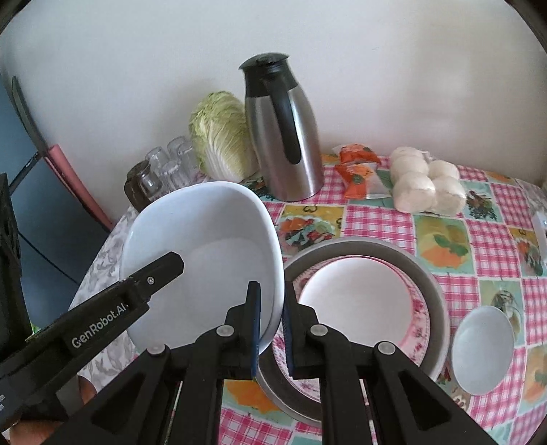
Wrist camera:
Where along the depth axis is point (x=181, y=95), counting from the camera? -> The depth is 20.3 inches.
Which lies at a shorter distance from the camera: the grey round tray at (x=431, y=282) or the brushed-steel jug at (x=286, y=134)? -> The grey round tray.
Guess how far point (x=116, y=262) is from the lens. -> Its depth is about 17.7 inches.
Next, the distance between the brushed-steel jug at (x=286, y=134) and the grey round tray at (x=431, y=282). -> My estimate is 10.6 inches.
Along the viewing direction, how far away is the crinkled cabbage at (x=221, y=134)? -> Approximately 15.5 inches.
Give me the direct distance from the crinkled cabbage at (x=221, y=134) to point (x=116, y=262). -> 15.8 inches
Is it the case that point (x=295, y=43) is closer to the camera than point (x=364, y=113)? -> yes
